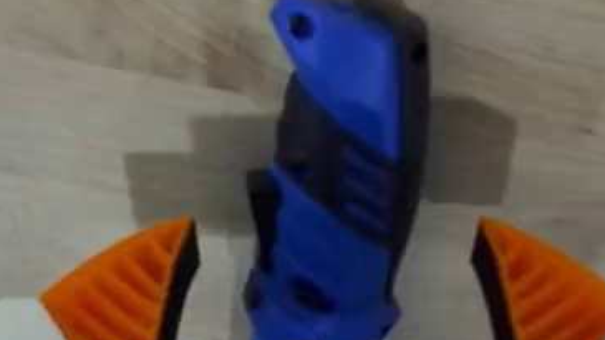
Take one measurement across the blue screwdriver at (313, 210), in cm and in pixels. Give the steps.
Physical span ≈ 5.4 cm
Endpoints: (250, 202), (411, 223)
Span in pixels = √((411 − 250)² + (223 − 202)²) = 162 px
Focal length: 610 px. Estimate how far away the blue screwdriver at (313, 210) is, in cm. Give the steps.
Distance = focal length × physical span ÷ span in pixels = 610 × 5.4 ÷ 162 = 20.3 cm
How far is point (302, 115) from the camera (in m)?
0.183
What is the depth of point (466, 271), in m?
0.251
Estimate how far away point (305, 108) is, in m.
0.181
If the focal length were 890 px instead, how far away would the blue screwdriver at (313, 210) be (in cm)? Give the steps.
Distance = focal length × physical span ÷ span in pixels = 890 × 5.4 ÷ 162 = 29.7 cm
